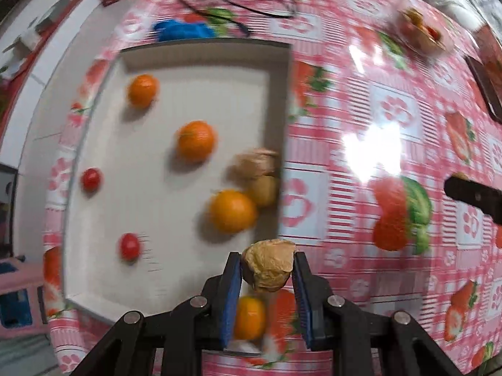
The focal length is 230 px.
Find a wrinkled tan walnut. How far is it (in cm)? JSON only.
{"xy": [268, 259], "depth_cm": 10.8}
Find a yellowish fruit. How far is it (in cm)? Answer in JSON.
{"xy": [231, 210], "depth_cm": 16.3}
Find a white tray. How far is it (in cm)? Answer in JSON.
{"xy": [231, 84], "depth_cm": 21.3}
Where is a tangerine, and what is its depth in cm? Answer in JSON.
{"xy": [197, 136], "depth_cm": 17.1}
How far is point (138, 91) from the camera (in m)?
0.176
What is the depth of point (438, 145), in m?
0.219
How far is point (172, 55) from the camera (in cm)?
20.2
